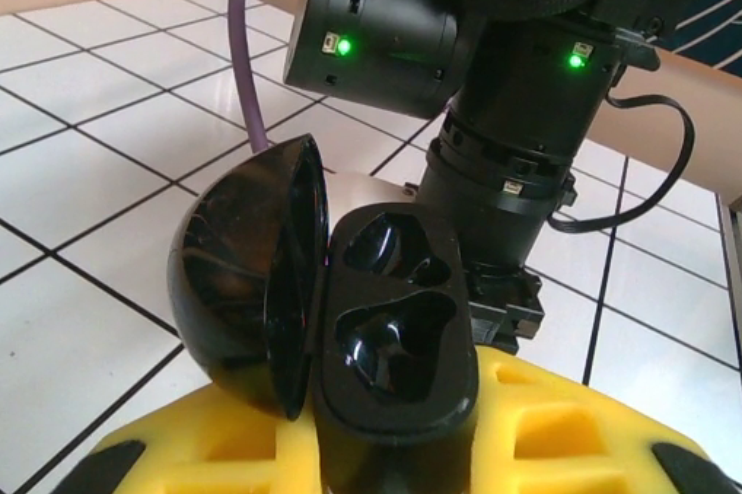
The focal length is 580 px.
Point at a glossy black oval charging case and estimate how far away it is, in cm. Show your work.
Position in the image: (371, 302)
Opposite edges: (188, 213), (476, 391)
Size in pixels = √((476 - 188)² + (391 - 213)²) = 339 px
True size ≈ 4.1 cm
Distance = focal length × true size / size in pixels = 580 × 4.1 / 339 = 7.0 cm
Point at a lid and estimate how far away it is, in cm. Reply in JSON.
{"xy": [251, 244], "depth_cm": 6.7}
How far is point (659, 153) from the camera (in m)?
0.698
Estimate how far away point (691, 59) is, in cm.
64.8
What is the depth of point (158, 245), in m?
0.352
